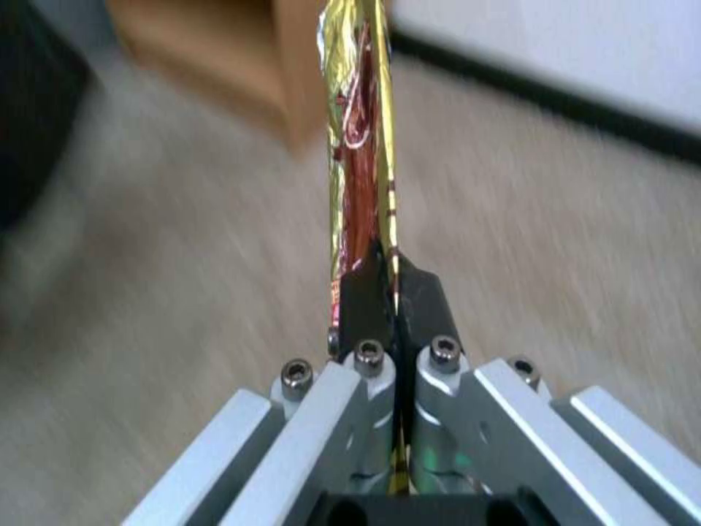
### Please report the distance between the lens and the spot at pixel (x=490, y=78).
66.0 cm.

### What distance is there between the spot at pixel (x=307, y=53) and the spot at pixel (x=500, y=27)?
Close to 36.3 cm.

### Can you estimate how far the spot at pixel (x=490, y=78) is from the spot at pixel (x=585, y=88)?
It comes to 15.6 cm.

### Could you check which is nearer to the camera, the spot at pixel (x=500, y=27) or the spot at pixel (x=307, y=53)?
Should be the spot at pixel (x=307, y=53).

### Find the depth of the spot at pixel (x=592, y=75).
It's about 57.3 cm away.

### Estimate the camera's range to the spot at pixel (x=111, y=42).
It's 65.9 cm away.

